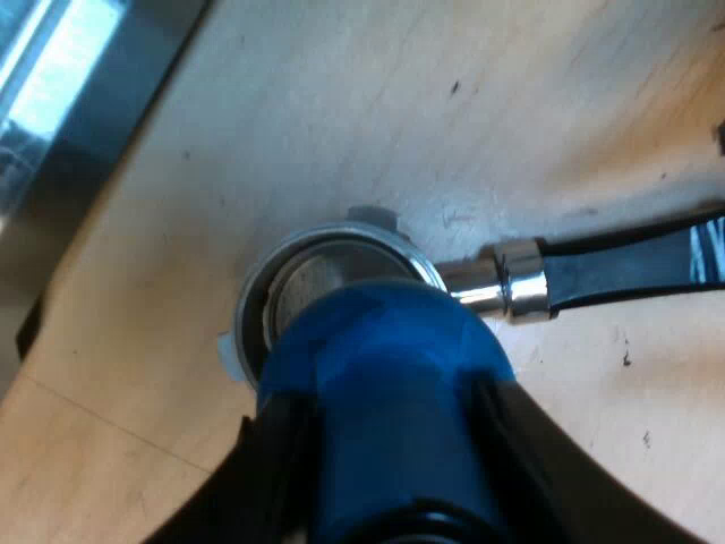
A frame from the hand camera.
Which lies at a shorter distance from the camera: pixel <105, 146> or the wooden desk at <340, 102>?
Pixel <105, 146>
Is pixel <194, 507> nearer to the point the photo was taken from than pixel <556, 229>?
Yes
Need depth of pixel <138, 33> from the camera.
Roughly 18.0 cm
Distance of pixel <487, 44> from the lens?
Roughly 22.5 cm
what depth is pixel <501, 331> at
Roughly 22.6 cm
